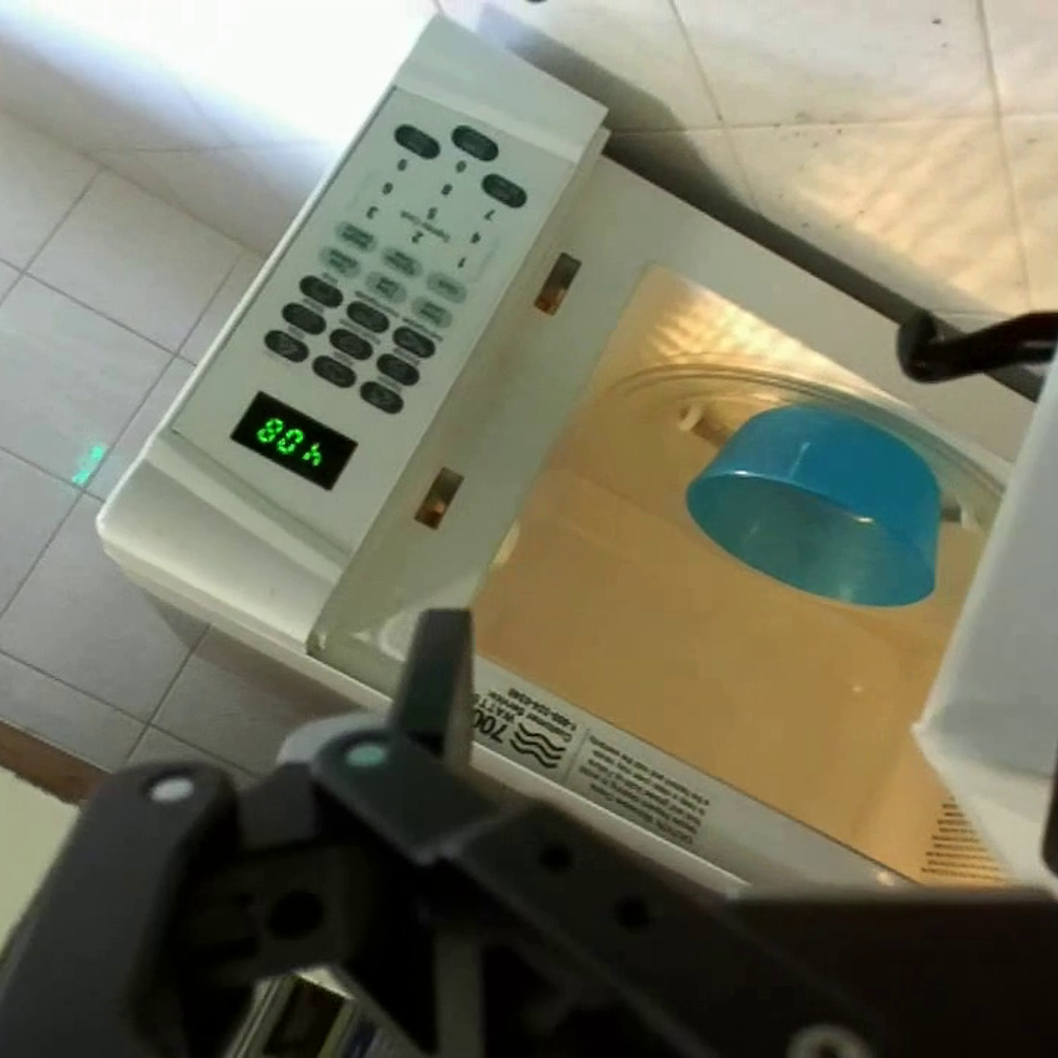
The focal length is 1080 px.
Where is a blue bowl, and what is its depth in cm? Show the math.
Pixel: (825, 506)
Endpoints: (715, 459), (938, 542)
Apparent size = sqrt((938 - 715)^2 + (542 - 459)^2) = 238 px
True size ≈ 10.1 cm
Distance = focal length * true size / apparent size = 1080 * 10.1 / 238 = 45.8 cm
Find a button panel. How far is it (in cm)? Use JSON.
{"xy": [384, 272], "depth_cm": 39.1}
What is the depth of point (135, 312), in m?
0.72
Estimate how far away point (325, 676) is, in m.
0.40
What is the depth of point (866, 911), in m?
0.10
